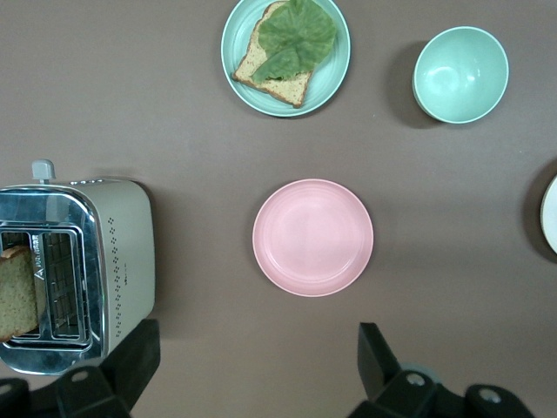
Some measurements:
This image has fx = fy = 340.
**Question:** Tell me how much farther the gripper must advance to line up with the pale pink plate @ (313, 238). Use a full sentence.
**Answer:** Along where the gripper points, the separation between its tips and the pale pink plate @ (313, 238) is 16.3 inches.

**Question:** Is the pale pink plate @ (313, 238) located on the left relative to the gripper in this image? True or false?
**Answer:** false

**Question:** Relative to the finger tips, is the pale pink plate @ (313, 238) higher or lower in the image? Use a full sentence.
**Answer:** The pale pink plate @ (313, 238) is higher in the image.

